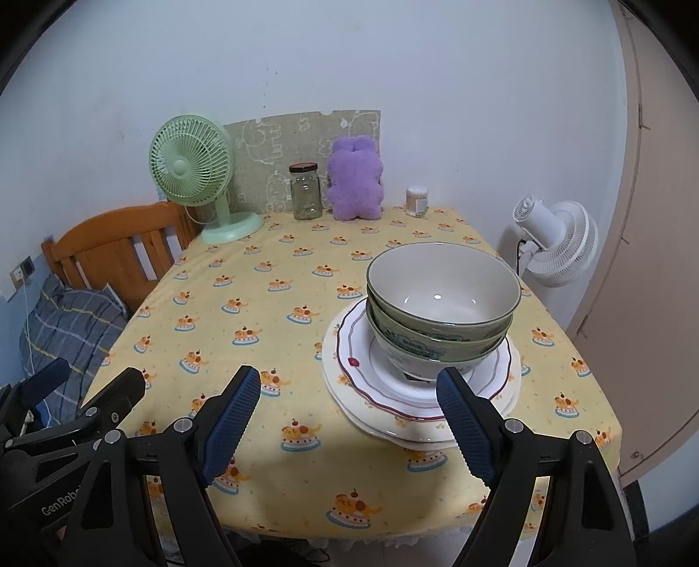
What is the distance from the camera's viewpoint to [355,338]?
0.27m

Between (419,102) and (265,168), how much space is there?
0.46 meters

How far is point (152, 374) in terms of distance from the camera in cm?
27.1

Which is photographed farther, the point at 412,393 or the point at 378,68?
the point at 378,68

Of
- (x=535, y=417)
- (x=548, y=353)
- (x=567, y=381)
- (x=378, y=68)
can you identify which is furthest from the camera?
(x=378, y=68)

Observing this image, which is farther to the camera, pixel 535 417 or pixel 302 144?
pixel 302 144

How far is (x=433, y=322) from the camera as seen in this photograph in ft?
0.52

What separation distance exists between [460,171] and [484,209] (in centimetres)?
15.3

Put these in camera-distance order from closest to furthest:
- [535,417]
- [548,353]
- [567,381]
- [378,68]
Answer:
[535,417]
[567,381]
[548,353]
[378,68]

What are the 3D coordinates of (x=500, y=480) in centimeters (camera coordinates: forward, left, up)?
(4.8, -4.0, -5.1)

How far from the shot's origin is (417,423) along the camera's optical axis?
186 mm

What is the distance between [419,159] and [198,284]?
63.3cm

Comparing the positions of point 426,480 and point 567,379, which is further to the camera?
point 567,379

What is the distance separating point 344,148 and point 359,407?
61.3 centimetres

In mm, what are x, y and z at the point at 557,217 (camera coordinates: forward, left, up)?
(608, -617, 207)

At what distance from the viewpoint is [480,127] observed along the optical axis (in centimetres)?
62.1

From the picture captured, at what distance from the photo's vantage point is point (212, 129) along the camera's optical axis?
417mm

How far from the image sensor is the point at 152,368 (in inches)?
10.98

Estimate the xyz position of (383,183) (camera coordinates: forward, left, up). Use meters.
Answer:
(0.716, -0.096, 0.280)

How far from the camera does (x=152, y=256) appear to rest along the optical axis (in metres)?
0.75

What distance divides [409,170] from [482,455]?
29.35 inches

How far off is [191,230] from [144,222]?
0.19 metres

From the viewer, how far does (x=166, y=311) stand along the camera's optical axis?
380 mm
